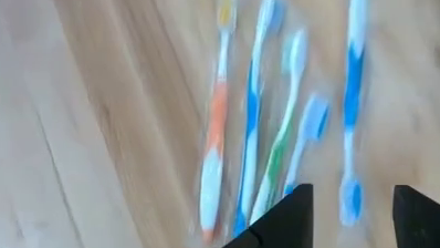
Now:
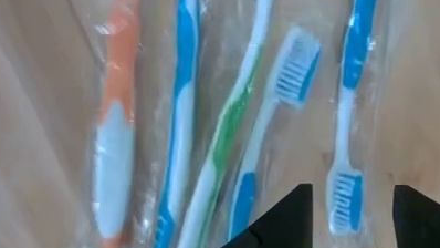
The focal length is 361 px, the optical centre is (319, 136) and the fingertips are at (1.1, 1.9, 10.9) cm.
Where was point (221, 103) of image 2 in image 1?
[272, 141]
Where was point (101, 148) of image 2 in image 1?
[203, 175]
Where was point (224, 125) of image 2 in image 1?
[274, 154]
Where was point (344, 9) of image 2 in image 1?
[342, 80]
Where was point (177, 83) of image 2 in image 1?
[247, 131]
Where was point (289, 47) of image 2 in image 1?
[310, 105]
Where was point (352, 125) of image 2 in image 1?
[354, 151]
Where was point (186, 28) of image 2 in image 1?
[252, 100]
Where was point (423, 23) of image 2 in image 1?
[392, 82]
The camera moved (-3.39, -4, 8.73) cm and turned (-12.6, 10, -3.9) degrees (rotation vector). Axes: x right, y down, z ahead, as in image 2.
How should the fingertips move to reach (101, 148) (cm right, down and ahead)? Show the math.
Same point in image 1: (203, 175)
Lens distortion: small
Without the rotation = (203, 175) rotated by (12.6, -10, 3.9) degrees = (128, 84)
Parallax in y = 84 - 148 = -64 px
Pixels from centre = 84 - 136 = -52 px
Depth = (focal length * move down - pixels from centre * move ahead) / parallax = (361 * (-4) - (-52) * 8.73) / (-64) = (-1444 - (-453.96)) / (-64) = -990.04 / (-64) = 15.5 cm
Right of the camera = (x - centre x) * depth / focal length = (101 - 319) * 15.5 / 361 = -9.4 cm
Down from the camera = (y - centre y) * depth / focal length = (148 - 136) * 15.5 / 361 = 0.5 cm
From the fingertips = (right, down, depth) - fingertips = (-9.4, 0.5, 15.5) - (1.1, 1.9, 10.9) = (-10.5, -1.4, 4.6) cm
Between the fingers? no
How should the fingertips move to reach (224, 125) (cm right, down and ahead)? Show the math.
Same point in image 1: (274, 154)
Lens distortion: small
Without the rotation = (274, 154) rotated by (12.6, -10, 3.9) degrees = (208, 67)
Parallax in y = 67 - 125 = -58 px
Pixels from centre = 67 - 136 = -69 px
Depth = (focal length * move down - pixels from centre * move ahead) / parallax = (361 * (-4) - (-69) * 8.73) / (-58) = (-1444 - (-602.37)) / (-58) = -841.63 / (-58) = 14.5 cm
Right of the camera = (x - centre x) * depth / focal length = (224 - 319) * 14.5 / 361 = -3.8 cm
Down from the camera = (y - centre y) * depth / focal length = (125 - 136) * 14.5 / 361 = -0.4 cm
From the fingertips = (right, down, depth) - fingertips = (-3.8, -0.4, 14.5) - (1.1, 1.9, 10.9) = (-4.9, -2.3, 3.6) cm
Between the fingers? no
